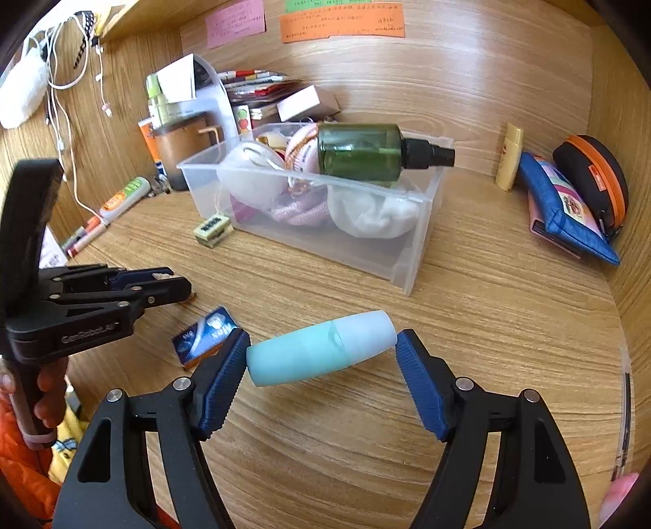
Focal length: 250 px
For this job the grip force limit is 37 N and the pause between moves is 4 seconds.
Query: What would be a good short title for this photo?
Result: Grippers at a Cluttered Wooden Desk
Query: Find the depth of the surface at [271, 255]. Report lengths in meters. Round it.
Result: about 0.22 m
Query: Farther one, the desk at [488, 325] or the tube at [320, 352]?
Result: the desk
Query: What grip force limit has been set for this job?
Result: The grip force limit is 37 N.
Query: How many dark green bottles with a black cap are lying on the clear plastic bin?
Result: Just one
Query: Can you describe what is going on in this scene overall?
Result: A black gripper with blue pads is reaching over a cluttered wooden desk, with a pale blue and white bottle between its jaws. Behind it are a clear bin of soft items, a mug, writing supplies and a blue packet. Another black gripper, held by a hand, comes in from the left.
